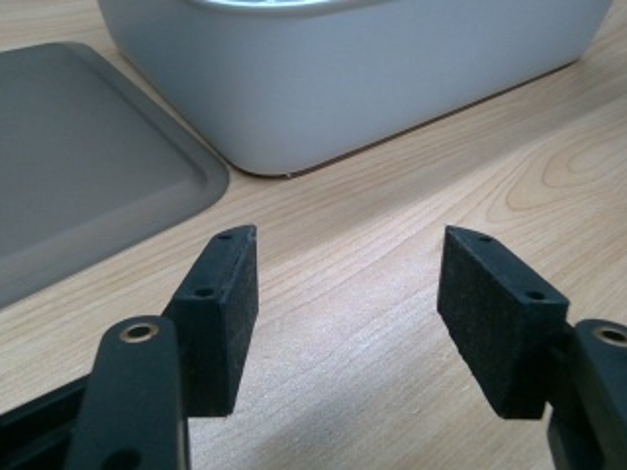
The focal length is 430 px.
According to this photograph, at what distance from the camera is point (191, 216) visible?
0.19 metres

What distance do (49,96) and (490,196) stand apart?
26.0 centimetres

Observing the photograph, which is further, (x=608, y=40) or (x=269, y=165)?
(x=608, y=40)

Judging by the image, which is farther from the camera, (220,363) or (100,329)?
(100,329)

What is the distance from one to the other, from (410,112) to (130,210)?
148 mm

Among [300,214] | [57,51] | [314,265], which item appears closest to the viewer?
[314,265]

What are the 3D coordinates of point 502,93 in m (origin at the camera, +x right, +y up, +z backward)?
(0.124, 0.093, -0.279)

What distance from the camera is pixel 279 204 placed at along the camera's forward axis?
193 millimetres

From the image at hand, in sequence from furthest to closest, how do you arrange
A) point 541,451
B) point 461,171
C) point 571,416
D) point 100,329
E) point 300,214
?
point 461,171 > point 300,214 > point 100,329 > point 541,451 > point 571,416

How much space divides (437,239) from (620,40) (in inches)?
12.32

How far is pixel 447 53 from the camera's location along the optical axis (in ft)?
0.70

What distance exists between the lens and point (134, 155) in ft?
0.71

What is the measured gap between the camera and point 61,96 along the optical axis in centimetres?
25.8

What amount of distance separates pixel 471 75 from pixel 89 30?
29.9 cm

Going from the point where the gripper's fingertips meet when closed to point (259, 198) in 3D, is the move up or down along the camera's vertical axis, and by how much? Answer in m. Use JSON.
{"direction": "up", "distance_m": 0.024}

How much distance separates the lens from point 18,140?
0.733ft

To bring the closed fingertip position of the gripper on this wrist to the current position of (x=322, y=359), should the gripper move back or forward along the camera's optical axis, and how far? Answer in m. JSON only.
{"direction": "forward", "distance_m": 0.025}

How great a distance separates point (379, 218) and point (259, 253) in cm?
5.5

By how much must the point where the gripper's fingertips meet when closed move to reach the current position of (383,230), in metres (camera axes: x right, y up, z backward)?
(0.021, 0.010, -0.070)

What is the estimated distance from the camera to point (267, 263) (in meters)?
0.17

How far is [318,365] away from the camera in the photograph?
0.14 m

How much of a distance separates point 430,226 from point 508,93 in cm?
15.0

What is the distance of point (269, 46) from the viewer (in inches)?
6.18

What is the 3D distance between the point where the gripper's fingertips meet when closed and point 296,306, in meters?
0.05

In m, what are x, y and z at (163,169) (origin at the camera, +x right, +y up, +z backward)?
(-0.074, 0.032, -0.209)

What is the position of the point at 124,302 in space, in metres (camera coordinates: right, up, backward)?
(-0.068, -0.024, -0.153)

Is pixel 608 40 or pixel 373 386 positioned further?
pixel 608 40
